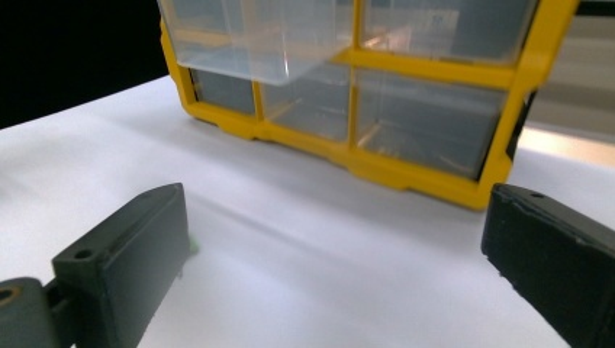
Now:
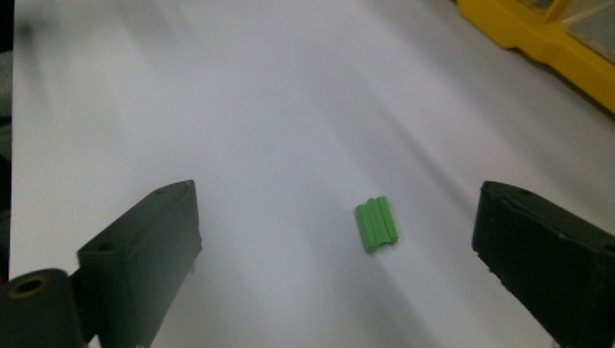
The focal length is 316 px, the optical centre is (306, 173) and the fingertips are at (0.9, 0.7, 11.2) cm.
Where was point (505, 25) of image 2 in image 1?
[243, 128]
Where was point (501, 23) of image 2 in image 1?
[241, 128]
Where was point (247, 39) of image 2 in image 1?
[70, 180]
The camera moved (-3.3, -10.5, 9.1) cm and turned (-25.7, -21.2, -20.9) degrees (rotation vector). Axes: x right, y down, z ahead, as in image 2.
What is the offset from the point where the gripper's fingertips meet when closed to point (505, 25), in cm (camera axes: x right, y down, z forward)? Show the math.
In image 1: (243, 128)
Lens distortion: small
With the camera's turn undone = (243, 128) rotated by (25.7, 21.2, 20.9) degrees = (415, -39)
Shift in x = 415 - 505 = -90 px
Pixels from centre = 415 - 306 = 109 px
Depth = (focal length × move right - pixels from centre × move ahead) / shift = (316 × (-3.3) - 109 × 9.1) / (-90) = (-1042.8 - 991.9) / (-90) = -2034.7 / (-90) = 22.6 cm
Right of the camera ≈ 14.4 cm
Down from the camera ≈ -10.7 cm
From the fingertips = (right, down, depth) - fingertips = (14.4, -10.7, 22.6) - (0.9, 0.7, 11.2) = (13.5, -11.4, 11.4) cm
Between the fingers? no
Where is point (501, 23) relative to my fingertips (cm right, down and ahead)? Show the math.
In image 1: (241, 128)
Lens distortion: small
With the camera's turn undone = (241, 128) rotated by (25.7, 21.2, 20.9) degrees = (413, -40)
Shift in x = 413 - 501 = -88 px
Pixels from centre = 413 - 306 = 107 px
Depth = (focal length × move right - pixels from centre × move ahead) / shift = (316 × (-3.3) - 107 × 9.1) / (-88) = (-1042.8 - 973.7) / (-88) = -2016.5 / (-88) = 22.9 cm
Right of the camera ≈ 14.3 cm
Down from the camera ≈ -10.9 cm
From the fingertips = (right, down, depth) - fingertips = (14.3, -10.9, 22.9) - (0.9, 0.7, 11.2) = (13.4, -11.6, 11.7) cm
Between the fingers? no
